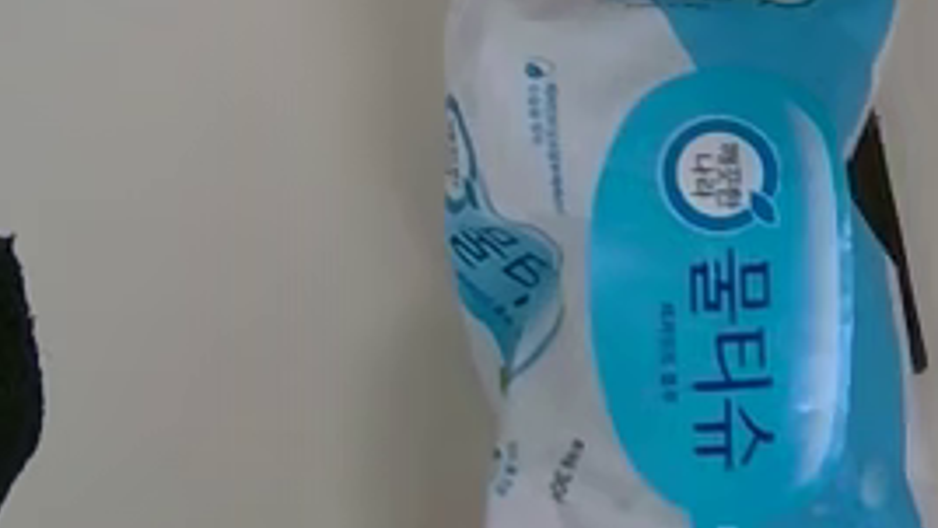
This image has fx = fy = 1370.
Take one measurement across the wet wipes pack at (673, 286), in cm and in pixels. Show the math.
Physical size ≈ 8.3 cm
Edges: (460, 299), (894, 274)
Size in pixels = √((894 - 460)² + (299 - 274)²) = 435 px
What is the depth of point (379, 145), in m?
0.277
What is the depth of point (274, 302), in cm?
27.3
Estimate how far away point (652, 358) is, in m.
0.225
